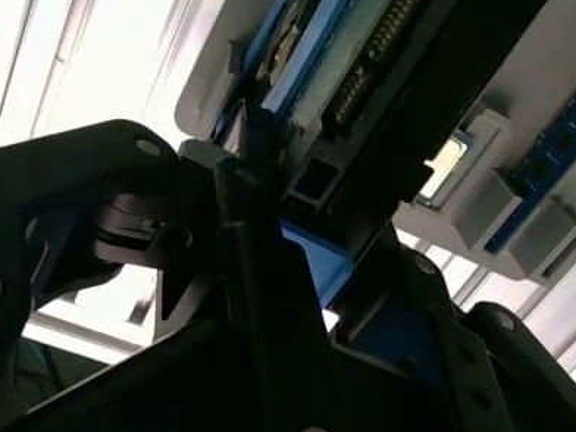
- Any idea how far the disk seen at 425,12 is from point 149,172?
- 56 mm
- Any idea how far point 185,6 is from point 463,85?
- 170 mm
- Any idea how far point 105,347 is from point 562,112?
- 272 mm
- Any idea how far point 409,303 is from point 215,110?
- 152 mm
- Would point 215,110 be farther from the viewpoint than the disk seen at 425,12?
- yes
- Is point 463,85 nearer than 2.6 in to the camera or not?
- no
